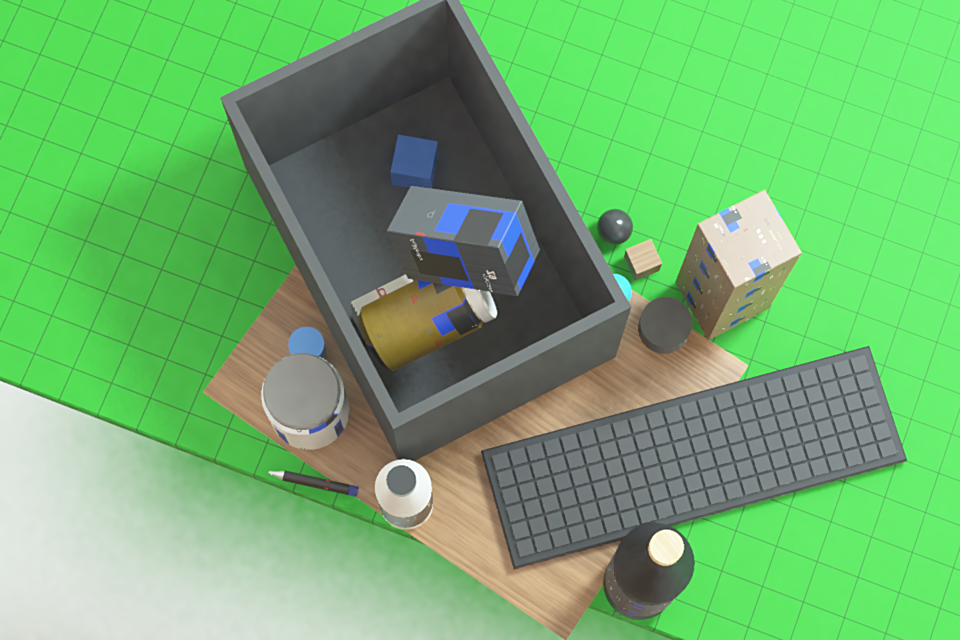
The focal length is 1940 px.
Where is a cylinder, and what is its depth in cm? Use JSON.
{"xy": [307, 342], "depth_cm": 206.8}
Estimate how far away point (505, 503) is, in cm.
204.2
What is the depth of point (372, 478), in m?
2.065
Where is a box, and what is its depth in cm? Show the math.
Location: (464, 240)
Endpoints: (388, 227), (538, 251)
Apparent size = √((538 - 388)² + (251 - 227)²) = 152 px
Physical size ≈ 14.9 cm
Distance = focal length × physical size / apparent size = 1940 × 14.9 / 152 = 190.2 cm
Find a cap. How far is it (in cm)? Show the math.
Location: (665, 325)
Endpoints: (656, 352), (674, 298)
Apparent size = √((674 - 656)² + (352 - 298)²) = 57 px
Physical size ≈ 6.2 cm
Distance = focal length × physical size / apparent size = 1940 × 6.2 / 57 = 211.0 cm
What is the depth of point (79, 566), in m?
2.699
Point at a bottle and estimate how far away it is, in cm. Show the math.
Location: (404, 494)
Endpoints: (378, 501), (431, 488)
Apparent size = √((431 - 378)² + (501 - 488)²) = 55 px
Physical size ≈ 5.4 cm
Distance = focal length × physical size / apparent size = 1940 × 5.4 / 55 = 190.5 cm
